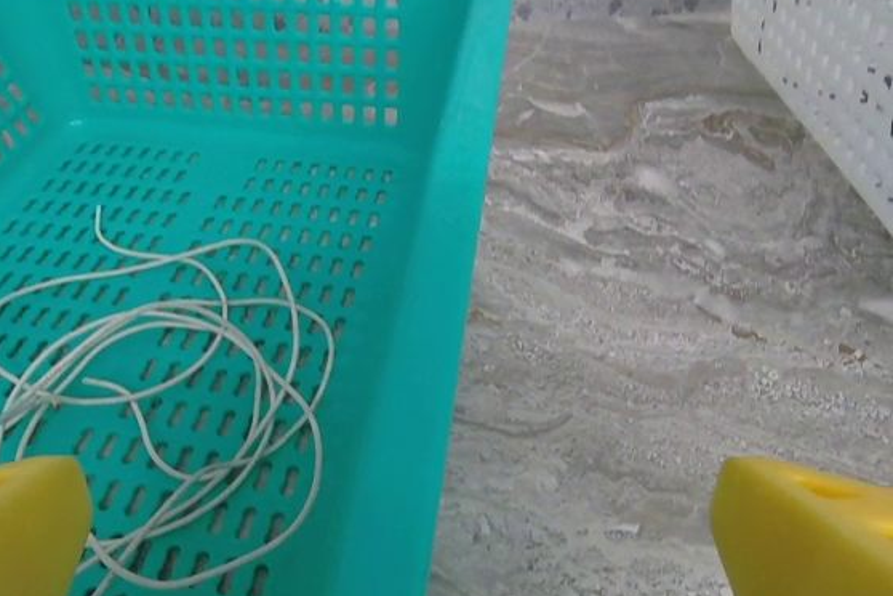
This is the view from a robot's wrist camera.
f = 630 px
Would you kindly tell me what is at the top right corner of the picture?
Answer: Part of a white container
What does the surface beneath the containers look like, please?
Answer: Grey with a marble-like pattern
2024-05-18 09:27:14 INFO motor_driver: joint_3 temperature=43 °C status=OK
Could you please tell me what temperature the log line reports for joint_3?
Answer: The log line reports 43 °C for joint_3.
what is distance of the teal basket @ [455, 193] to the camera
Use mm. Tell me briefly.
Answer: About 148 mm from the camera.
sideways and vertical correction to aim the gripper at the teal basket @ [455, 193] (mm)? Answer in a sentence.
Answer: Move 14 mm to the right and 21 mm up to align with the teal basket @ [455, 193].
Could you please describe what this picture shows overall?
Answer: A teal plastic basket with a loosely coiled white cord inside sits on a grey, marble-patterned surface. Part of a white container with a textured side shows at the upper right. Two yellow gripper fingers reach in from the lower left and lower right corners.
